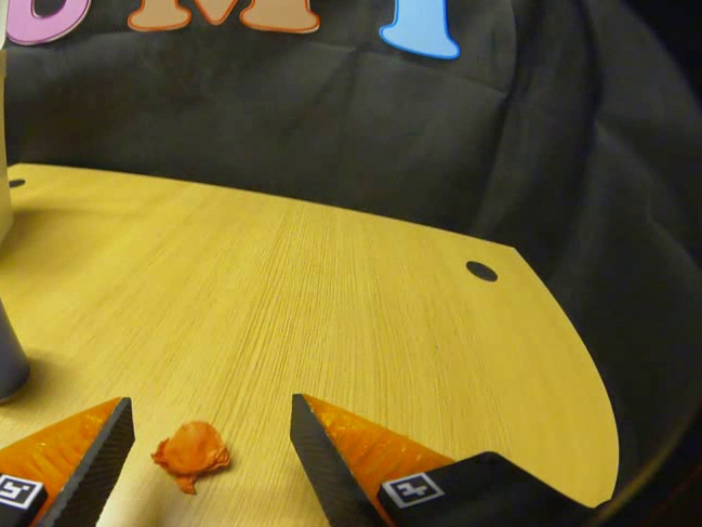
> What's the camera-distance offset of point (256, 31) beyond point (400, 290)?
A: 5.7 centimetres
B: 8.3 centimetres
B
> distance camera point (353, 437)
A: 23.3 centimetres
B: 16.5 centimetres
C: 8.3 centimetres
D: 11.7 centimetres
D
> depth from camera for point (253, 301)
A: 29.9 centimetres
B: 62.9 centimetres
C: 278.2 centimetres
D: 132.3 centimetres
A
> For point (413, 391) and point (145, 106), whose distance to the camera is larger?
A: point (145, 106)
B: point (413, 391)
A
